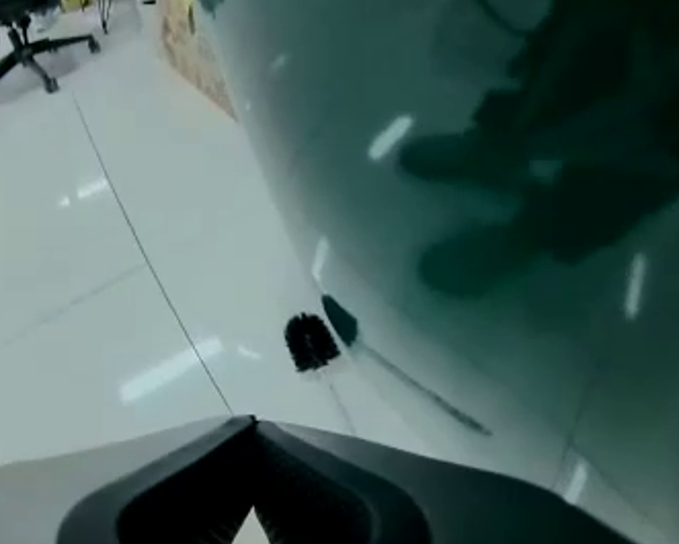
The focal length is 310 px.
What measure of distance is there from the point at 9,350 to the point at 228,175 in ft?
2.038

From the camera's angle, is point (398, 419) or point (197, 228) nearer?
point (398, 419)

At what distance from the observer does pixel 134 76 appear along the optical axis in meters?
0.884

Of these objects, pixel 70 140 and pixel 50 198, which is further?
pixel 70 140

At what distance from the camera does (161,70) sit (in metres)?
0.920

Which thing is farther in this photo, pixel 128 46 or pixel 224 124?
pixel 128 46

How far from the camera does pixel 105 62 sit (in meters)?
0.932

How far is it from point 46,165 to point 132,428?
78.8 centimetres

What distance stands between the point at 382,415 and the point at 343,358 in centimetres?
11.6

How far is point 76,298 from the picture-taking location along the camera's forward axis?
1.521 ft

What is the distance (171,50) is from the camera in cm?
86.4

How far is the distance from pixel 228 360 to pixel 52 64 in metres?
1.690

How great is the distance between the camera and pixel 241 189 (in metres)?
0.674

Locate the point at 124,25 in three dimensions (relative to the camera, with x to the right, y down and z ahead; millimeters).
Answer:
(-1126, -1413, 1171)

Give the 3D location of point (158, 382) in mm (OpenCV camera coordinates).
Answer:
(-291, 190, 440)

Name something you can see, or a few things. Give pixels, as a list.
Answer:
- green wall [534, 60]

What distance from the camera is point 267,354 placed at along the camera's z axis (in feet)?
1.663

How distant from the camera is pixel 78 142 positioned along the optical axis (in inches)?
26.35
